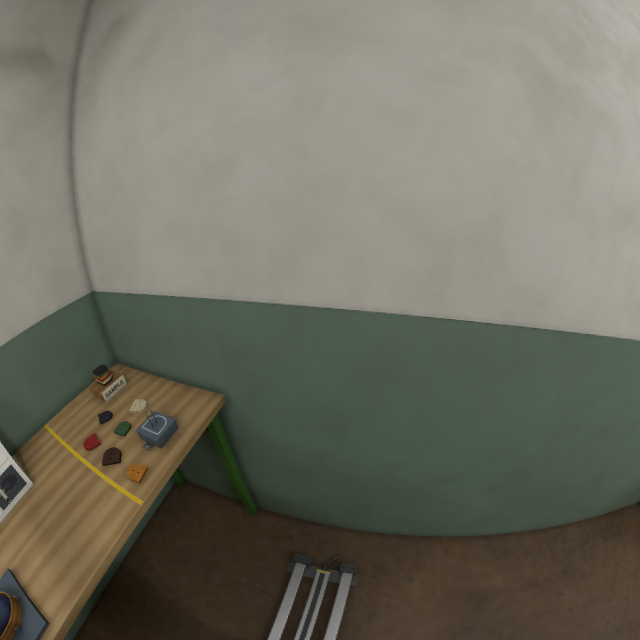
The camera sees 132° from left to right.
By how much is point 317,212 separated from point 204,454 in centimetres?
104.0

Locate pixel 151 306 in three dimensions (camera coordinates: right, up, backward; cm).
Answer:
(-48.5, 3.9, -69.7)

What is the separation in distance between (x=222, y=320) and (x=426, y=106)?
62.9cm

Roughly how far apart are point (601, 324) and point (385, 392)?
56.6 cm

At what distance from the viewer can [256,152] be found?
455mm

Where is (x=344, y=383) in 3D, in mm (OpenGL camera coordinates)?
(58, -149, -638)

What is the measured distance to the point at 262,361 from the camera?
26.42 inches

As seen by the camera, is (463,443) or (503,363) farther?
(463,443)

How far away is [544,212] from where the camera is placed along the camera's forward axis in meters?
0.366

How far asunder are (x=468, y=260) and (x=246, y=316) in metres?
0.484

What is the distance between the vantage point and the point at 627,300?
0.356 meters

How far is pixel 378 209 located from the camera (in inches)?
17.93

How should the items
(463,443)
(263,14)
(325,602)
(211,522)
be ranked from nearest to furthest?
1. (263,14)
2. (463,443)
3. (325,602)
4. (211,522)

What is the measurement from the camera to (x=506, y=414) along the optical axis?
566mm

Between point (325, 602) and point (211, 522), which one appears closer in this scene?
point (325, 602)

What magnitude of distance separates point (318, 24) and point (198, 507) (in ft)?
5.937

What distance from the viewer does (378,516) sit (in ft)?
3.005

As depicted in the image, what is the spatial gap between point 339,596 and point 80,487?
995mm

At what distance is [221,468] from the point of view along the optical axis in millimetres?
1020

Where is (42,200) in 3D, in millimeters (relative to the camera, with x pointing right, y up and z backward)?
(-858, 370, -488)

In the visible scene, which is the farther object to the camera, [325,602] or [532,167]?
[325,602]

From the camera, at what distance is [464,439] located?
631mm

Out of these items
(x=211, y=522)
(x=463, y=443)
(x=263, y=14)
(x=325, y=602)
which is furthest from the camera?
(x=211, y=522)
